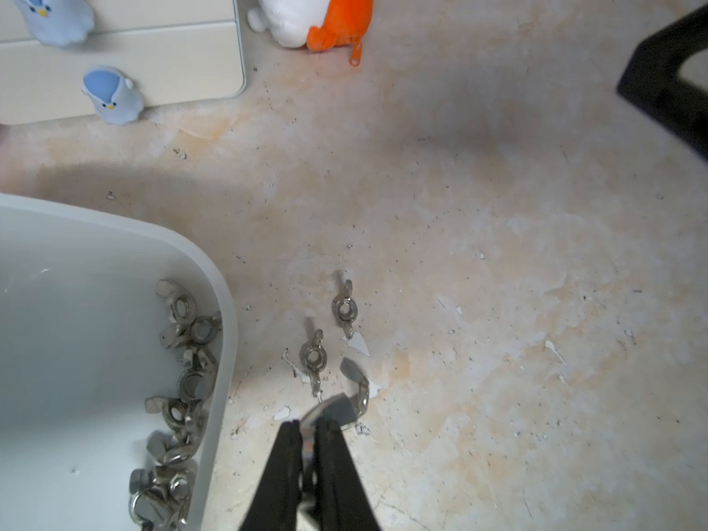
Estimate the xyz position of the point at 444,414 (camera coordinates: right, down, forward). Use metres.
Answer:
(0.058, 0.092, 0.203)

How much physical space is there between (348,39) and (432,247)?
156mm

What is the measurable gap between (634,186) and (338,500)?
342 mm

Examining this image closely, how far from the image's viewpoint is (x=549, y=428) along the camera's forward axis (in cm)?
21.8

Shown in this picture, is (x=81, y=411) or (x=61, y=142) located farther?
(x=61, y=142)

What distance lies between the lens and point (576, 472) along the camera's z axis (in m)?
0.216

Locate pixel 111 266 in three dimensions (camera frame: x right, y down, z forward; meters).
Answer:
(-0.149, 0.001, 0.164)

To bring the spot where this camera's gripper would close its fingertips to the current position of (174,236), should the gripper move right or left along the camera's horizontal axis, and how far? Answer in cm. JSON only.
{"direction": "left", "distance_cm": 6.9}

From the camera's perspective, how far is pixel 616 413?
0.233m

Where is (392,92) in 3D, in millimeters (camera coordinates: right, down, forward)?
(30, -133, 249)

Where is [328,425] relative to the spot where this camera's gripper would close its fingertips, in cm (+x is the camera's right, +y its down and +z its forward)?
(0.4, -0.6, -0.6)

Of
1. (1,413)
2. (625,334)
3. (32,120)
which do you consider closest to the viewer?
(1,413)

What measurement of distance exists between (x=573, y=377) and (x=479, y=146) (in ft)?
0.574

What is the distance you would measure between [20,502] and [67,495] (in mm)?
23

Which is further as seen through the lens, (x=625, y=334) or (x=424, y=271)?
(x=625, y=334)

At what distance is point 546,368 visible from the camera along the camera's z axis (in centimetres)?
22.7

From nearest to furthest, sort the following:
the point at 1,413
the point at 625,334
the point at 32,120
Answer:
the point at 1,413 → the point at 32,120 → the point at 625,334

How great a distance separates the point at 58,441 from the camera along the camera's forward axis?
0.146 metres

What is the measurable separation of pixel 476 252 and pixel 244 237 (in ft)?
0.556

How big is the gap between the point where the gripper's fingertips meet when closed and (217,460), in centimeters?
11.4

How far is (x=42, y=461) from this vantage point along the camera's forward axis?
0.142 m

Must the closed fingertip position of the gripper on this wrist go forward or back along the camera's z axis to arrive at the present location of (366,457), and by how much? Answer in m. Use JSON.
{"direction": "forward", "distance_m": 0.092}

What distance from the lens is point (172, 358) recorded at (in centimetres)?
17.0

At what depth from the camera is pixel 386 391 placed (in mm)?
197

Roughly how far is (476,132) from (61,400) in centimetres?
33.8

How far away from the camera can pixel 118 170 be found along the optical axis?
18.5 cm

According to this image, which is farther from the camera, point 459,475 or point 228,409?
point 459,475
